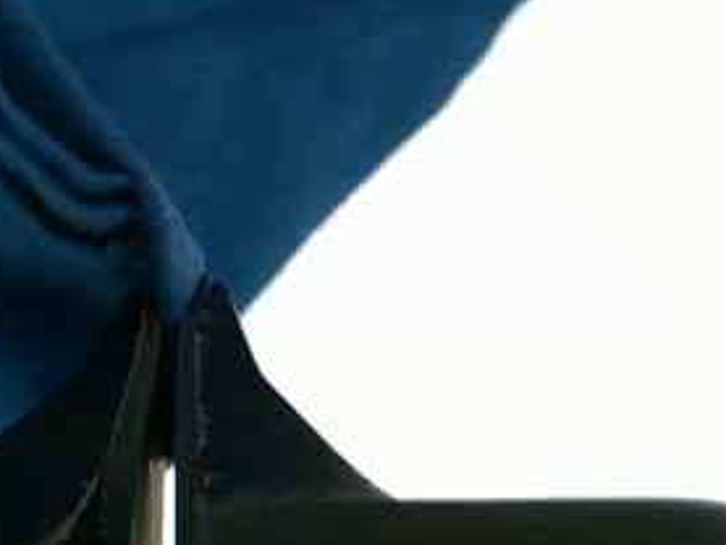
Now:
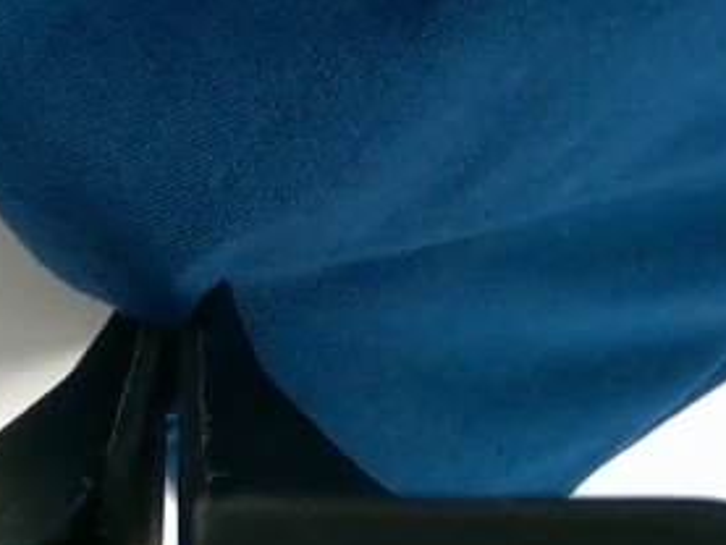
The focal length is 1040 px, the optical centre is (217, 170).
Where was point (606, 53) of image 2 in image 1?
out of view
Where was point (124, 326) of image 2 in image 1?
on the gripper
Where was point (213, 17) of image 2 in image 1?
out of view
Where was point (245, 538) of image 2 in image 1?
on the gripper
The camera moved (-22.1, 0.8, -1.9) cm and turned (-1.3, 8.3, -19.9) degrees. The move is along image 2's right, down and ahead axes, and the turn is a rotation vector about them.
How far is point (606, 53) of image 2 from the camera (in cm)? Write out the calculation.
Match in image 1: out of view, so can't triangulate
Depth ≈ 14.7 cm
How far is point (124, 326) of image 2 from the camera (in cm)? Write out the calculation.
Match in image 1: it moves with the camera, so can't triangulate
Depth ≈ 12.3 cm
